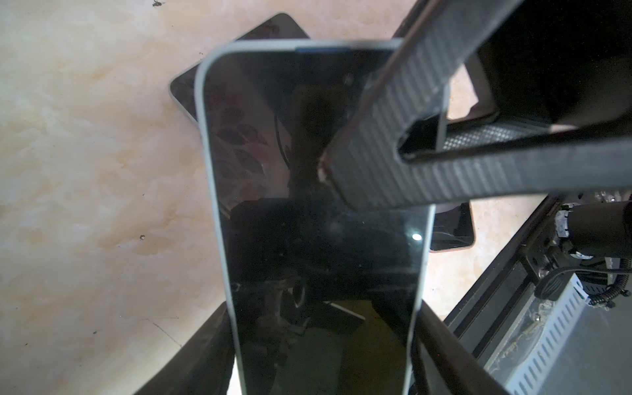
**Question:** If you stretched a string from point (266, 119) straight to the phone at pixel (290, 239), how long would it be?
**Answer:** I'd say 3.7 centimetres.

**Question:** Looking at this photo, is point (111, 24) or the phone at pixel (290, 239) farther from where the picture was taken?
**Answer:** Point (111, 24) is farther.

**Question:** How much more remote from the camera is point (90, 277) than point (242, 60)?
**Answer:** The gap is 10.3 centimetres.

**Question:** I'd like the distance from the camera to point (99, 83).
**Answer:** Depth: 18.7 centimetres.

**Question:** What distance separates point (59, 194) from the camera?
**Answer:** Maybe 16.7 centimetres.

